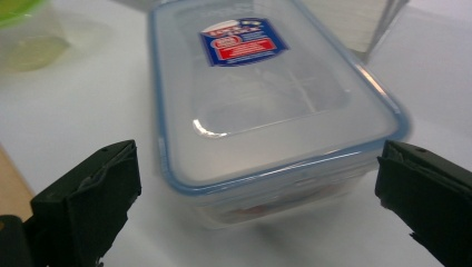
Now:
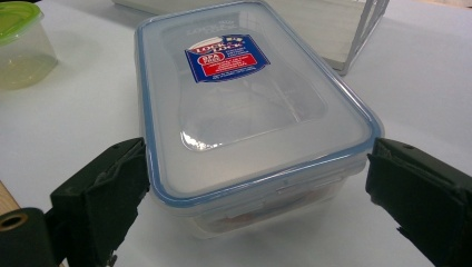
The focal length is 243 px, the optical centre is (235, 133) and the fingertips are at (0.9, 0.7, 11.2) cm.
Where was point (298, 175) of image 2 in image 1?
[311, 169]
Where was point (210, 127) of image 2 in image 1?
[223, 113]
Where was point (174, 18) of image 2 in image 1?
[188, 0]
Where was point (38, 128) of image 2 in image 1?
[48, 111]
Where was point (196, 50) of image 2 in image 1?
[210, 33]
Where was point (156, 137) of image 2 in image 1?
[168, 122]
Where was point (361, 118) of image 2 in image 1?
[387, 110]
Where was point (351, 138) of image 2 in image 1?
[374, 130]
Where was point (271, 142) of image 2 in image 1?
[285, 133]
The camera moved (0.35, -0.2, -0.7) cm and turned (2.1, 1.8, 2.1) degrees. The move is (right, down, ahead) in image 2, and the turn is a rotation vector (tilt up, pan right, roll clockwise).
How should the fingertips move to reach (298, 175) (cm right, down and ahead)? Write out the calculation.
In image 1: (311, 169)
Lens distortion: small, but the shift is too small to rely on once the turn is undone
Estimated depth ≈ 11.3 cm
Right of the camera = (x − centre x) × depth ÷ focal length = (298 − 235) × 11.3 ÷ 243 = 2.9 cm
Down from the camera = (y − centre y) × depth ÷ focal length = (175 − 133) × 11.3 ÷ 243 = 2.0 cm
Offset = (right, down, depth) − fingertips = (2.9, 2.0, 11.3) − (0.9, 0.7, 11.2) = (2.0, 1.3, 0.1) cm
Between the fingers? maybe
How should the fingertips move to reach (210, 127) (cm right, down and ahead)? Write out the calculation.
In image 1: (223, 113)
Lens distortion: small
Without the rotation = (223, 113) rotated by (-2.1, -1.8, -2.1) degrees = (215, 123)
Shift in x = 215 − 210 = 5 px, too small to triangulate
Estimated depth ≈ 13.0 cm
Right of the camera = (x − centre x) × depth ÷ focal length = (210 − 235) × 13.0 ÷ 243 = -1.3 cm
Down from the camera = (y − centre y) × depth ÷ focal length = (127 − 133) × 13.0 ÷ 243 = -0.3 cm
Offset = (right, down, depth) − fingertips = (-1.3, -0.3, 13.0) − (0.9, 0.7, 11.2) = (-2.2, -1.0, 1.8) cm
Between the fingers? no
